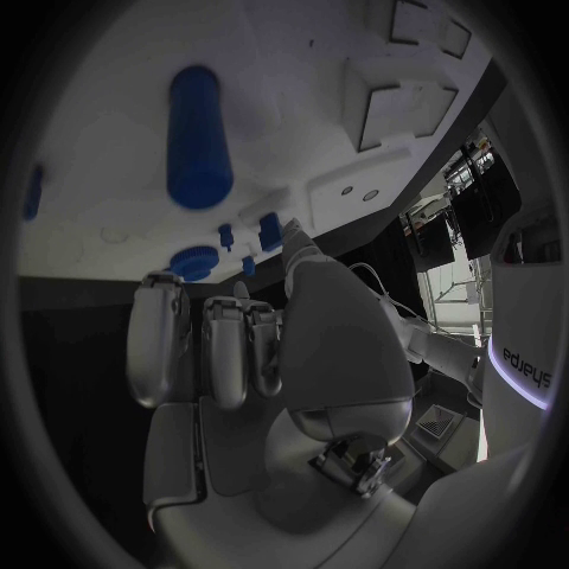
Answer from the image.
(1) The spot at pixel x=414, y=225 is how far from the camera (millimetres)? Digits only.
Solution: 1141
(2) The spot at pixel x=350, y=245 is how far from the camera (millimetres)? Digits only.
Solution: 521
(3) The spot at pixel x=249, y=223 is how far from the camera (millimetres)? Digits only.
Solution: 150
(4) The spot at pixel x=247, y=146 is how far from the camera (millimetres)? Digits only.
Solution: 78
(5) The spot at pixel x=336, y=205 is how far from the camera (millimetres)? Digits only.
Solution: 176
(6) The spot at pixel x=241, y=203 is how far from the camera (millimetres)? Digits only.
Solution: 128
